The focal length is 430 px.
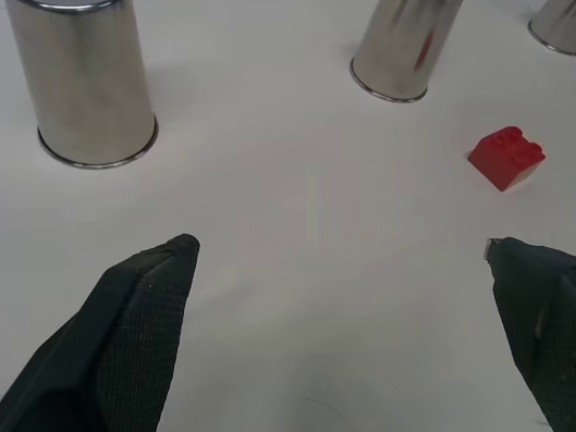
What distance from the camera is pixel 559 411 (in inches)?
2.75

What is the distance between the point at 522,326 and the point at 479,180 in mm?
193

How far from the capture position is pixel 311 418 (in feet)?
0.488

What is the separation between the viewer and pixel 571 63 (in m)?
0.369

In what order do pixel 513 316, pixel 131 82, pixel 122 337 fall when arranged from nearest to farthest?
pixel 122 337
pixel 513 316
pixel 131 82

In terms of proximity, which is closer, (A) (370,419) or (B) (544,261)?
(B) (544,261)

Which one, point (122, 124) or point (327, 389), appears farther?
point (122, 124)

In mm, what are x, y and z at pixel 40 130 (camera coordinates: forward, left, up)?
(213, 121, 42)

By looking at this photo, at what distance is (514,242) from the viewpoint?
90 millimetres

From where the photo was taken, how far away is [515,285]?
3.30 inches

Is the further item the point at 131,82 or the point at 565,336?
the point at 131,82

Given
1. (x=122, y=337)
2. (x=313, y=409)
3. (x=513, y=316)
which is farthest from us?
(x=313, y=409)

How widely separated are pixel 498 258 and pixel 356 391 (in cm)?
8.6

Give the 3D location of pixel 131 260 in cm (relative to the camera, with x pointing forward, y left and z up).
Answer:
(8.2, 2.9, -0.8)

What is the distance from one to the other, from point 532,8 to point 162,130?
401 millimetres

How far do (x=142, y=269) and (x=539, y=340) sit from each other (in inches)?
2.84

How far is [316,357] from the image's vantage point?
0.528 feet

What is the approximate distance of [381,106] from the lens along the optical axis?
0.283m

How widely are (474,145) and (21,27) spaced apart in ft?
0.820

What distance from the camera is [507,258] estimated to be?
8.8 cm

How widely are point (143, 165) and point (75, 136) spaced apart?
0.034 metres

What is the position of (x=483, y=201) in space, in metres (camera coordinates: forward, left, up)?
(0.245, -0.114, 0.008)

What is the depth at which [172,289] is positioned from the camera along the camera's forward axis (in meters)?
0.086
